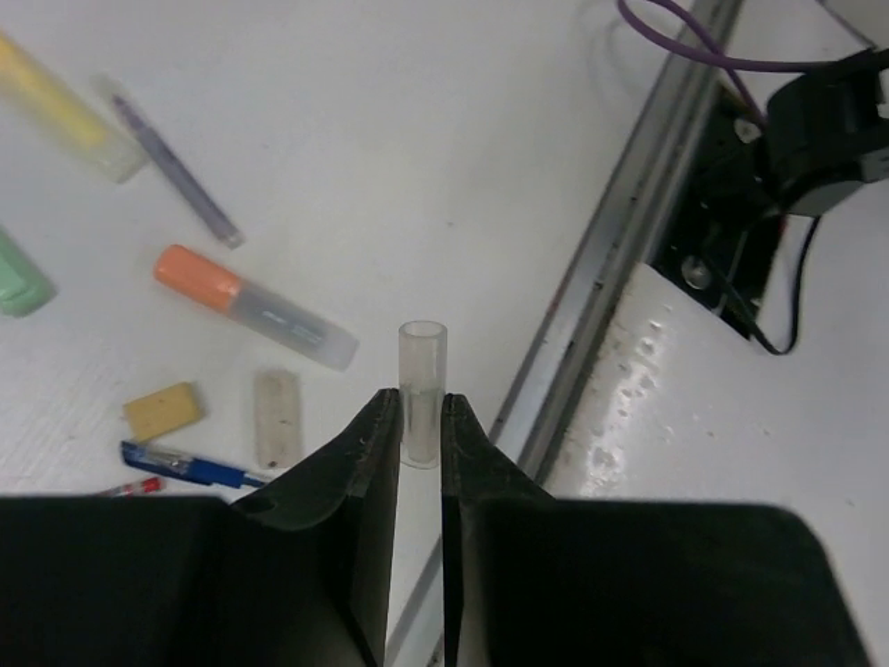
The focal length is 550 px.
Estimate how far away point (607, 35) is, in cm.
46.0
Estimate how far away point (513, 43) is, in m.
0.423
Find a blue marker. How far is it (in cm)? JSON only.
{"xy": [156, 459], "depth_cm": 28.7}
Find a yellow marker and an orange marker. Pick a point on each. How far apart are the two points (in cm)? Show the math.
Yellow marker: at (29, 86), depth ≈ 28.7 cm
Orange marker: at (186, 271), depth ≈ 29.7 cm
Difference in the image plane ≈ 12.7 cm
Depth difference = 29.7 − 28.7 = 1.0 cm
Straight-line distance = √(difference in the image plane² + depth difference²) = √(12.7² + 1.0²) = 12.7 cm
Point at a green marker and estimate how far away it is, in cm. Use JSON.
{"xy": [25, 288], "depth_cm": 27.1}
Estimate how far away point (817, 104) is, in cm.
34.4
